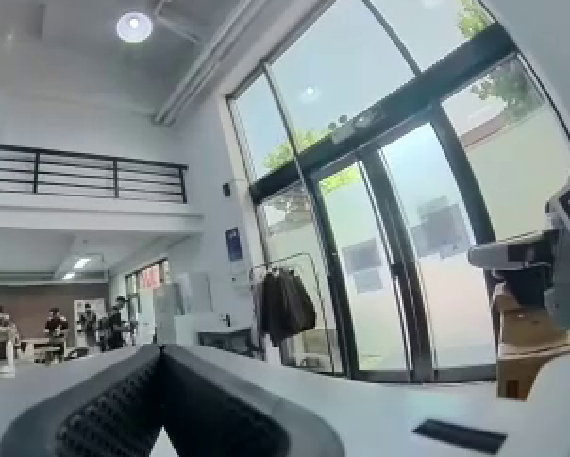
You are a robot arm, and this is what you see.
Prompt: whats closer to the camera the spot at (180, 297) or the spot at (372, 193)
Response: spot at (372, 193)

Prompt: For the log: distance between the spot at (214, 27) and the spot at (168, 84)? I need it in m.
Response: 1.70

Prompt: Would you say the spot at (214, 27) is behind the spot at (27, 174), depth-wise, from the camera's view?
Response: yes

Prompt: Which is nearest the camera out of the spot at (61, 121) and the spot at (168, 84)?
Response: spot at (61, 121)

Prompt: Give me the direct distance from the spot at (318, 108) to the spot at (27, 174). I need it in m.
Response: 4.25

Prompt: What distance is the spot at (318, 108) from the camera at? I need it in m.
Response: 3.68

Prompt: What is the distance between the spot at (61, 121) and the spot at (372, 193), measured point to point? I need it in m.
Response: 4.70

